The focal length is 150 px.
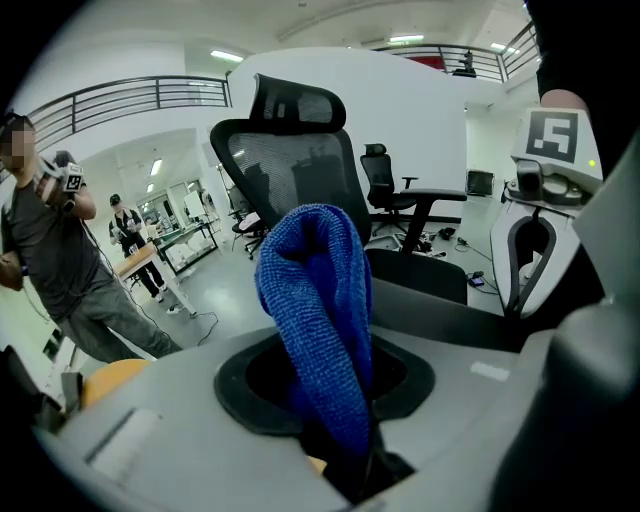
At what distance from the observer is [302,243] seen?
0.275 feet

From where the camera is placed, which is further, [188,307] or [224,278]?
[224,278]

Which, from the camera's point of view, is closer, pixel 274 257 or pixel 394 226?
pixel 274 257

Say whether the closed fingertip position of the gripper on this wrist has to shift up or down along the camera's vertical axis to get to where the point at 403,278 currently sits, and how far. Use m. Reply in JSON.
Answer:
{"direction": "down", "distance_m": 0.048}

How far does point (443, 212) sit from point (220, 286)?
10.567 ft

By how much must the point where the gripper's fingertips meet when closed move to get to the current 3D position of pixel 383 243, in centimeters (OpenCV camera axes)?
(66.9, -13.6, 147.0)

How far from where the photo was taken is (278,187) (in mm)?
358

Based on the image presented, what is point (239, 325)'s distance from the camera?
113.2 centimetres

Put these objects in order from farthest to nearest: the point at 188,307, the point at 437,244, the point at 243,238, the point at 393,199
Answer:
the point at 243,238 → the point at 393,199 → the point at 437,244 → the point at 188,307

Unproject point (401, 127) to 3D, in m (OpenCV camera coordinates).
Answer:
(1.036, -1.608, 1.490)

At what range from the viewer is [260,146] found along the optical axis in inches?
12.41

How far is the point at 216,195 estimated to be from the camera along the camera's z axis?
2396 mm

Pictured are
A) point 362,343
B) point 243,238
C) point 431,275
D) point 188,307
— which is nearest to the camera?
point 362,343

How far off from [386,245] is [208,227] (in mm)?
3063

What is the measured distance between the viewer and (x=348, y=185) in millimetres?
532

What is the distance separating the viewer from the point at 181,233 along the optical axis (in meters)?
2.170

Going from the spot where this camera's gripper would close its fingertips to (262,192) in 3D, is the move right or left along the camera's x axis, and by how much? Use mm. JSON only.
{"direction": "left", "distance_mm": 147}

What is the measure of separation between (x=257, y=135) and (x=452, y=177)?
2.388 m

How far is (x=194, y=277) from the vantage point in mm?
1926

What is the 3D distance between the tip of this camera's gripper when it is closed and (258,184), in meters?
0.334

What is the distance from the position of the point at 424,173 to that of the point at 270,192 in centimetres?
222.8

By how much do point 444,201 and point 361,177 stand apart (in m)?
1.269

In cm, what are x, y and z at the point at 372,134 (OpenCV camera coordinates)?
(69.0, -158.6, 168.8)

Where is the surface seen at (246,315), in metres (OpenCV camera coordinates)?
(-0.681, 0.586, 1.221)

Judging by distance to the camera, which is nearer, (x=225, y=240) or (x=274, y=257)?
(x=274, y=257)

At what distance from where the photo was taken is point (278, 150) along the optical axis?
13.83 inches

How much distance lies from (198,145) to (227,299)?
2.899 m
